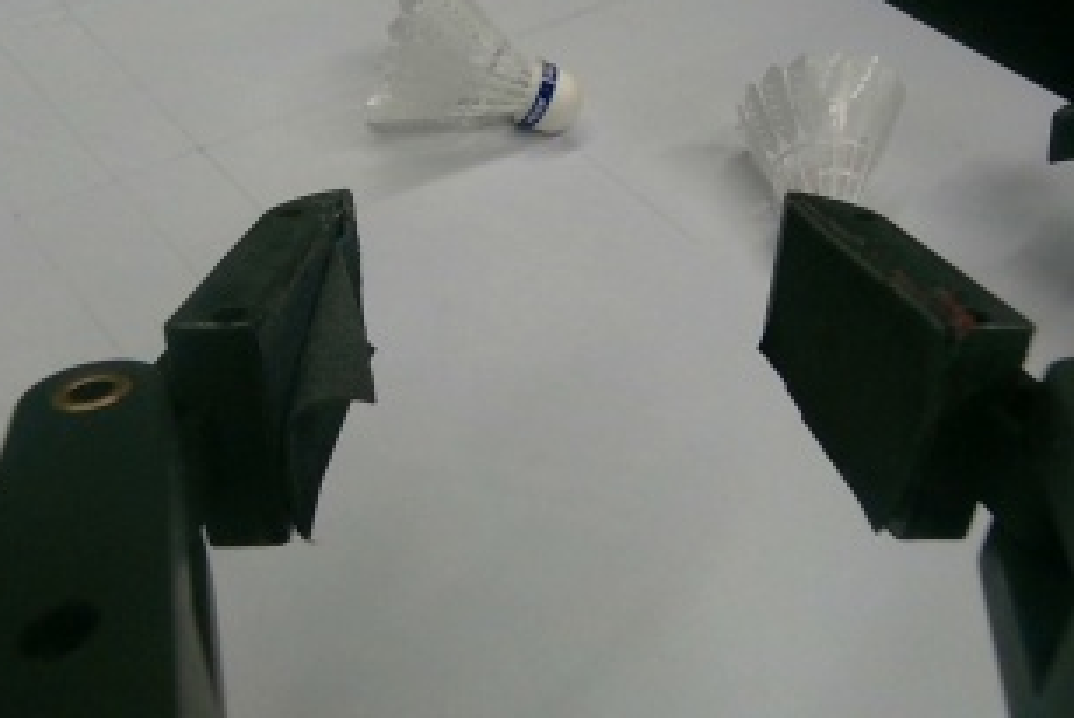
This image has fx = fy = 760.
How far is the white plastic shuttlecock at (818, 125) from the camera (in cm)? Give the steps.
Actual span ~ 5.3 cm
Opposite edges: (742, 122), (889, 129)
Span in pixels = sqrt((889 - 742)**2 + (129 - 122)**2) = 147 px
Distance from the camera = focal length * actual span / span in pixels = 760 * 5.3 / 147 = 27.4 cm
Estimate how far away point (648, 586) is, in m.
0.193
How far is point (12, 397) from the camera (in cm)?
19.2
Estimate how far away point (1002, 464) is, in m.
0.077
